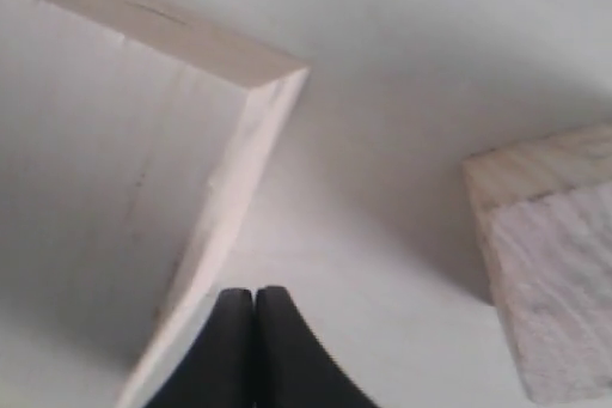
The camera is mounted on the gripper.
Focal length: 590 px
Would the jaws have to travel up or down in the wrist-cam image to be aimed directly at the large pale wood cube at (552, 196)?
up
Find the left/right offset of the large pale wood cube at (552, 196) relative to the tips of the gripper.
6.2 centimeters right
